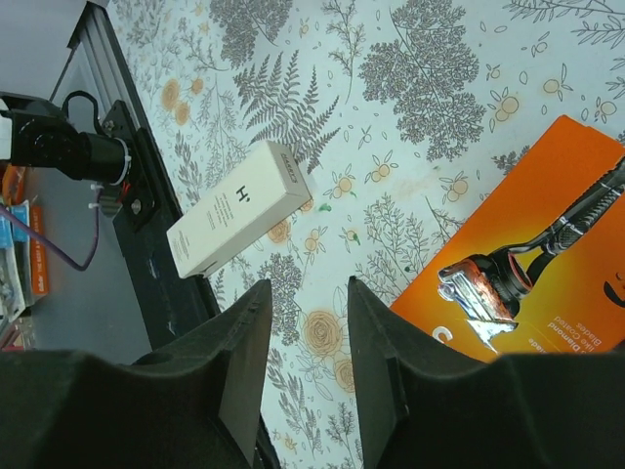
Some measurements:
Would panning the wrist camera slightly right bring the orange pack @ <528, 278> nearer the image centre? yes
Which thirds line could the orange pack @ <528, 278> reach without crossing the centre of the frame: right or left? right
